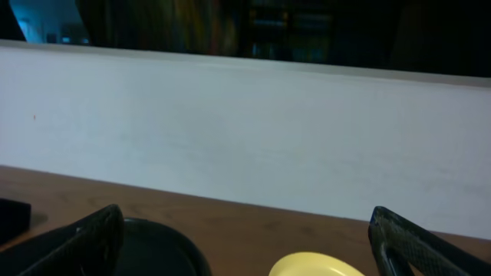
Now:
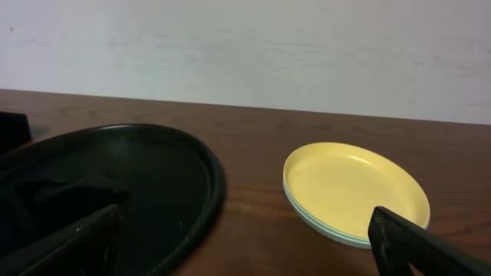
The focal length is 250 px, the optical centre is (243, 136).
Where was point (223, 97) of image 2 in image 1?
[216, 192]
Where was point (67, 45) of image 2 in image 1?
[81, 135]
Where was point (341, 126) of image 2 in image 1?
[322, 228]
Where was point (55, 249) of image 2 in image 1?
on the gripper
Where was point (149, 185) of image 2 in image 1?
out of view
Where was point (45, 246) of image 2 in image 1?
on the gripper
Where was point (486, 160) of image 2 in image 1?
out of view
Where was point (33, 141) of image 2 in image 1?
[31, 232]
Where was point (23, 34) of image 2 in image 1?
[44, 123]
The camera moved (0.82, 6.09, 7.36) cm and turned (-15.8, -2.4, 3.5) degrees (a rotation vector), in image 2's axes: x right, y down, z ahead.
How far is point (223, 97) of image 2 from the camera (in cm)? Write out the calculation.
Match in image 1: (216, 192)
Lens distortion: small
Corrected for the turn = (216, 192) rotated by (15.8, 2.4, -3.5) degrees = (228, 123)
Parallax in y = 123 - 97 = 26 px
Pixels from centre = 123 - 136 = -13 px
Depth = (focal length * move down - pixels from centre * move ahead) / parallax = (250 * 6.09 - (-13) * 7.36) / 26 = (1522.5 - (-95.68)) / 26 = 1618.18 / 26 = 62.2 cm
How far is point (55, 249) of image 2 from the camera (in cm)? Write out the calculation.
Match in image 1: it moves with the camera, so can't triangulate
Estimated depth ≈ 6.0 cm
